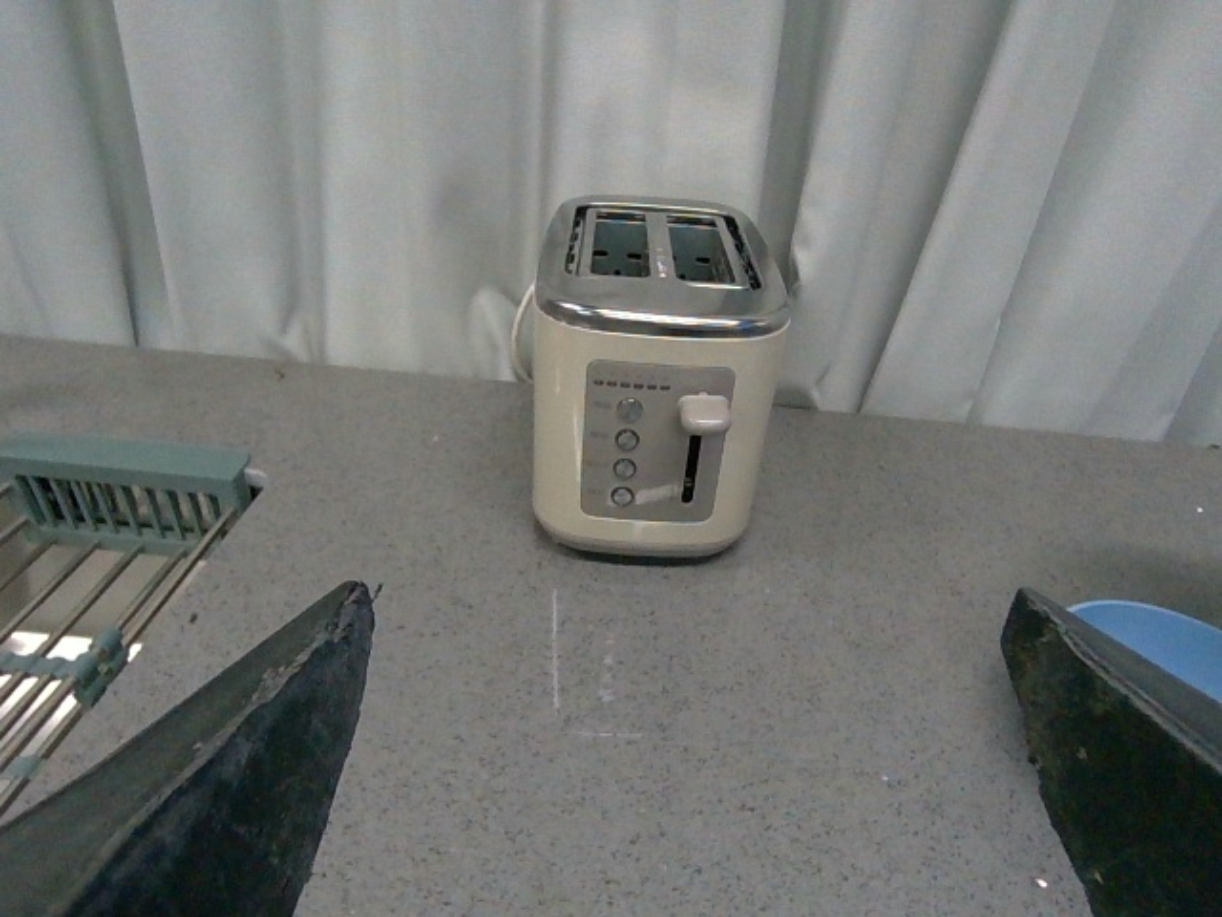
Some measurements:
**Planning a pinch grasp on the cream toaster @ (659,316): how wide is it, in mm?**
144 millimeters.

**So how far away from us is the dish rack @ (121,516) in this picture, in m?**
0.611 meters.

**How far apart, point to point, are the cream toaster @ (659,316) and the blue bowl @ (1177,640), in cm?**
34.7 centimeters.

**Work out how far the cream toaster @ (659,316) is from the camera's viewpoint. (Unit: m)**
0.417 meters.

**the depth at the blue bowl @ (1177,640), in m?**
0.430 meters.

